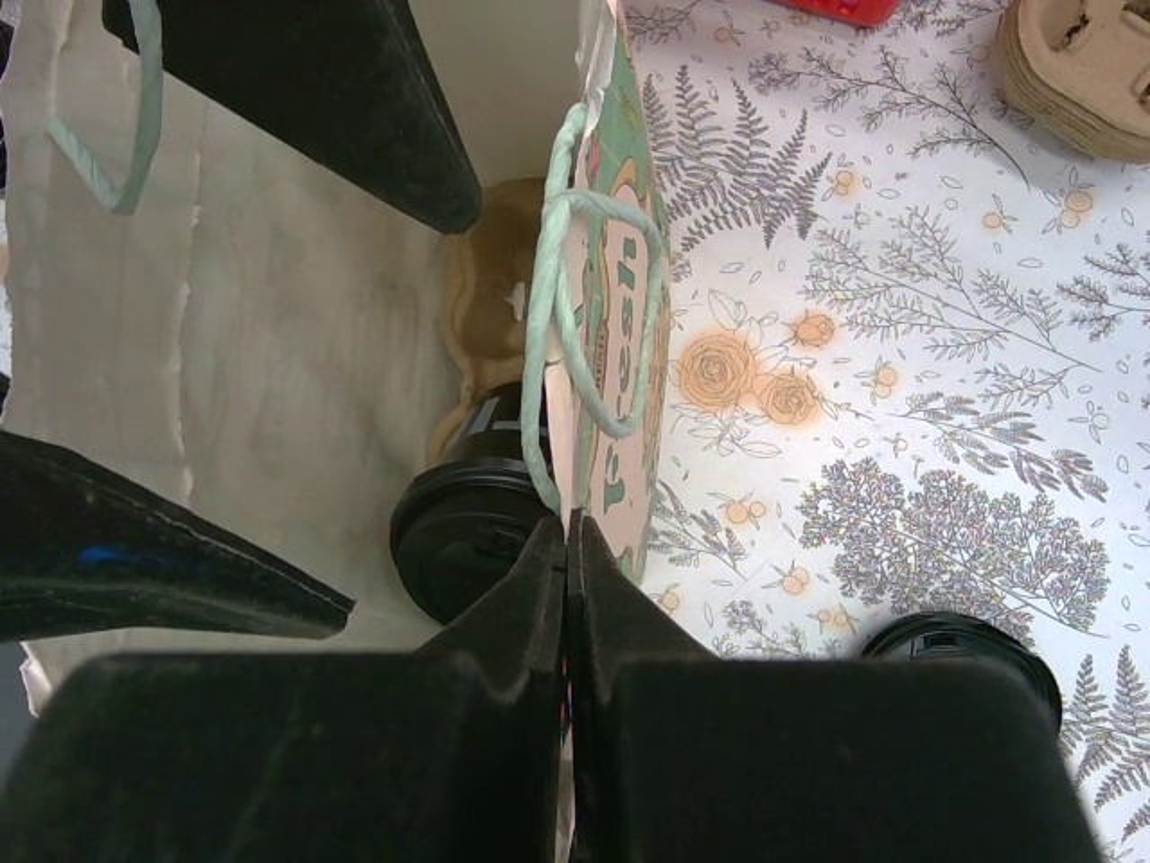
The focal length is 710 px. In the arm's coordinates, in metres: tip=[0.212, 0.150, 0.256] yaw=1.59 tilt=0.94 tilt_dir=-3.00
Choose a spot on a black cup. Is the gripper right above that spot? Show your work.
Black cup: pixel (464, 516)
Where the gripper would land: (646, 500)
Error right in the picture ≈ -0.056 m
Error up in the picture ≈ -0.002 m
Picture right, in the arm's axes = (cos(yaw), sin(yaw)) = (cos(1.59), sin(1.59)) = (-0.019, 1.000)
Picture up, in the arm's axes = (-sin(yaw), cos(yaw)) = (-1.000, -0.019)
Move = error right · picture right + error up · picture up = -0.056 · (-0.019, 1.000) + (-0.002) · (-1.000, -0.019) = (0.003, -0.056) m
Goal = tip + move = (0.212, 0.150) + (0.003, -0.056) = (0.215, 0.094) m
Length of the move = √(0.003² + (-0.056)²) = 0.056 m
Lined up (within 0.02 m)? 0.056 ≥ 0.02, so no
